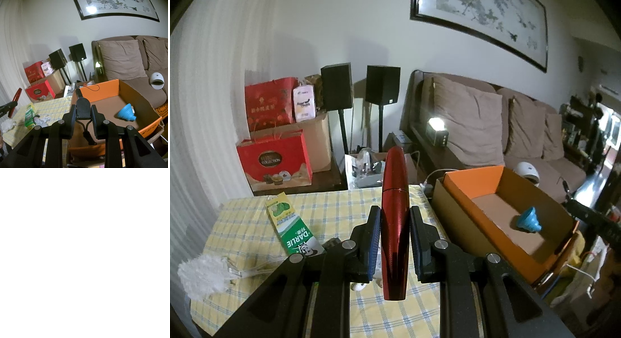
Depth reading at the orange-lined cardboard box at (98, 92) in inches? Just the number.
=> 15.8
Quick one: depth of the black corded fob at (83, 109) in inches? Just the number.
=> 4.5
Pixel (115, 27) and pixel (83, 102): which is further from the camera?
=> pixel (115, 27)
